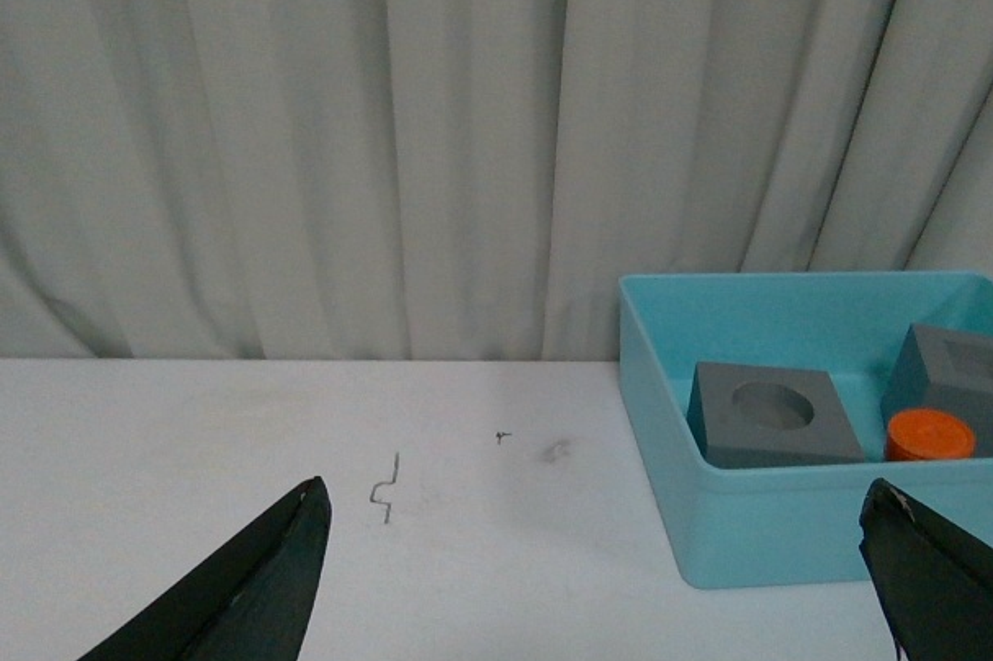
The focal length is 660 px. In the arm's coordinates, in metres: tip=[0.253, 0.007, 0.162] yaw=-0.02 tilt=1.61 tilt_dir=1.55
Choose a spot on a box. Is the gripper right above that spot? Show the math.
Box: pixel (720, 521)
Where the gripper would land: below the image
Offset right in the image: about 0.108 m
Offset up in the image: about 0.191 m
Image right, in the arm's axes = (cos(yaw), sin(yaw)) = (cos(-0.02), sin(-0.02)) = (1.000, -0.020)
Image up, in the arm's axes = (-sin(yaw), cos(yaw)) = (0.020, 1.000)
Move = offset right * image right + offset up * image up = 0.108 * (1.000, -0.020) + 0.191 * (0.020, 1.000) = (0.112, 0.189) m
Goal = tip + move = (0.253, 0.007) + (0.112, 0.189) = (0.365, 0.196) m
Length of the move = sqrt(0.112^2 + 0.189^2) = 0.220 m
Lined up (within 0.02 m)? 0.220 >= 0.02, so no
